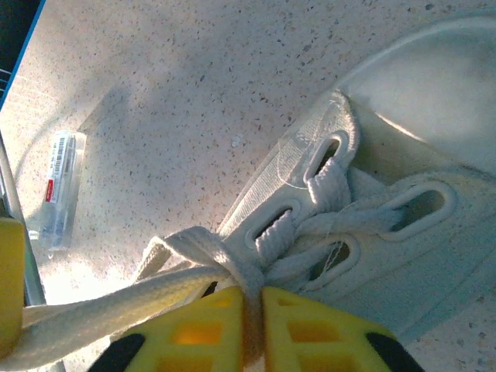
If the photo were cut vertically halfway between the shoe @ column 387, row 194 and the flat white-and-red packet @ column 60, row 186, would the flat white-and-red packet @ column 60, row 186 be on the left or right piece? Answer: Left
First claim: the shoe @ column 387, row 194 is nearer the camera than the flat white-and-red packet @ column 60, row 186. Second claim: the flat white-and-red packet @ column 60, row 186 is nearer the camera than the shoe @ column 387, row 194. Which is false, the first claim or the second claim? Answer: The second claim
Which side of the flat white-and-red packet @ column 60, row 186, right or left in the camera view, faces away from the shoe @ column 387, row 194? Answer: Left
